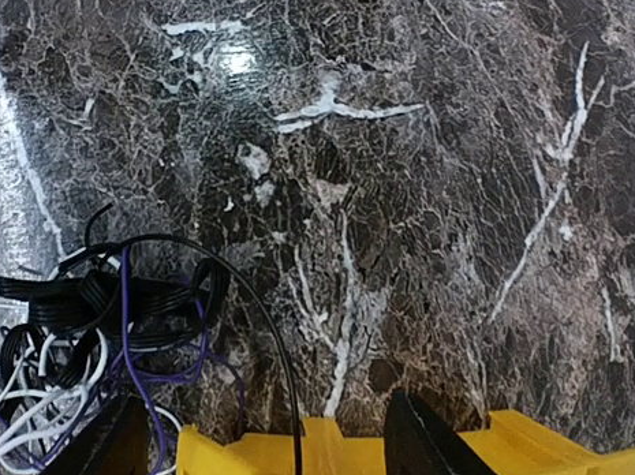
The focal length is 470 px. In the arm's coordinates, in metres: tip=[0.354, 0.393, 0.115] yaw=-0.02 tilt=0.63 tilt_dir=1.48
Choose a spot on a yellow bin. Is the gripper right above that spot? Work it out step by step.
Yellow bin: at (537, 460)
Going straight down, the gripper lands at: (254, 345)
Offset right in the image ~ 0.105 m
Offset up in the image ~ -0.045 m
Image right, in the arm's axes = (cos(yaw), sin(yaw)) = (cos(-0.02), sin(-0.02)) = (1.000, -0.020)
Image up, in the arm's axes = (-sin(yaw), cos(yaw)) = (0.020, 1.000)
Move = offset right * image right + offset up * image up = 0.105 * (1.000, -0.020) + (-0.045) * (0.020, 1.000) = (0.104, -0.047) m
Goal = tip + move = (0.354, 0.393) + (0.104, -0.047) = (0.458, 0.346) m
Distance to move = sqrt(0.104**2 + (-0.047)**2) = 0.114 m
Lined up (within 0.02 m)? 0.114 >= 0.02, so no
